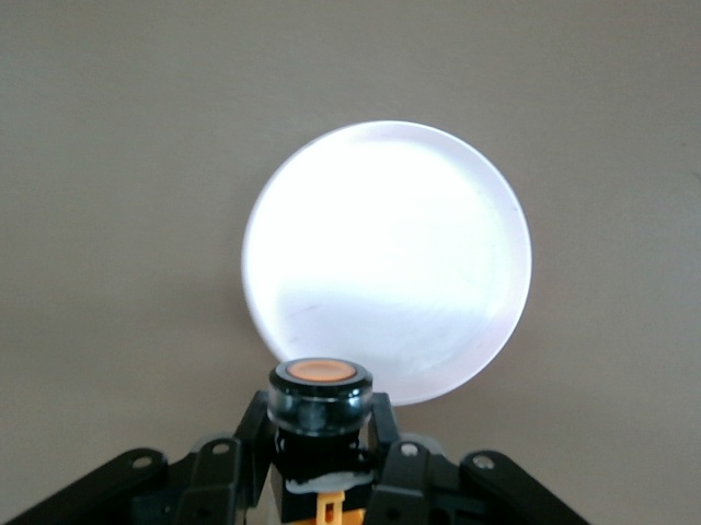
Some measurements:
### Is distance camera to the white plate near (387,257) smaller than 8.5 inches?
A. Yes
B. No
B

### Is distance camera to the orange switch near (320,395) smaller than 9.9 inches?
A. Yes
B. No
A

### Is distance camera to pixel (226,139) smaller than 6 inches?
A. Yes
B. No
B

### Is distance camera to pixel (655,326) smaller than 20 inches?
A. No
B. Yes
B

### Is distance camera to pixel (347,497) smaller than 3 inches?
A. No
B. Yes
A

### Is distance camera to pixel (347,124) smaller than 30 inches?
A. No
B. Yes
B

